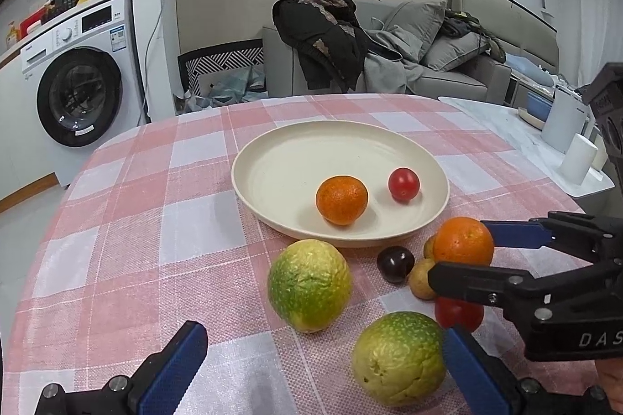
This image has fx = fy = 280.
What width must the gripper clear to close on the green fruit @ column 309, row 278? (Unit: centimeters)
I'd put it at 4.6 cm.
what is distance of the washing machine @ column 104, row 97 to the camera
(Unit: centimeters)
I'd estimate 82.2 cm.
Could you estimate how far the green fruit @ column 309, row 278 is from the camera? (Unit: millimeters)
That's 137 mm.
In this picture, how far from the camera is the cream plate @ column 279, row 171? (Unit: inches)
Maybe 10.6 in.
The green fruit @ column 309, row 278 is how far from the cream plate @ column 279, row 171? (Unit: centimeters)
Somewhere around 16.2 cm.
